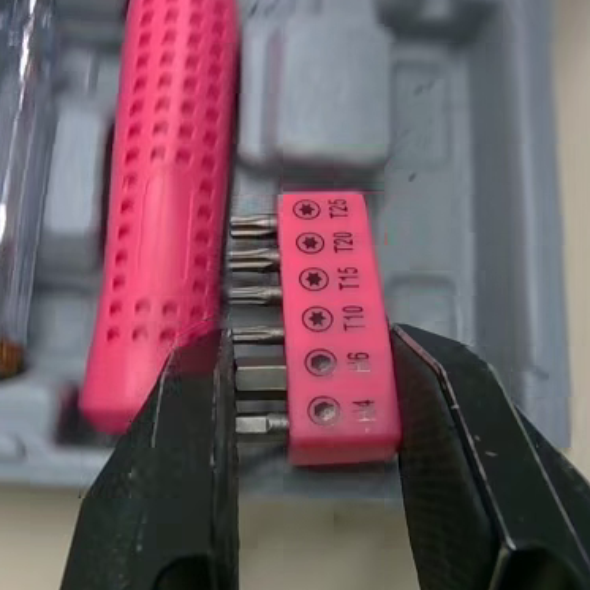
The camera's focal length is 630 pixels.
Question: Do you know how wide the bit holder is in cm? Just the number.
Answer: 1.5

Question: Give me the range from the camera to the bit holder. In cm, please. Just the number.
Answer: 9.8

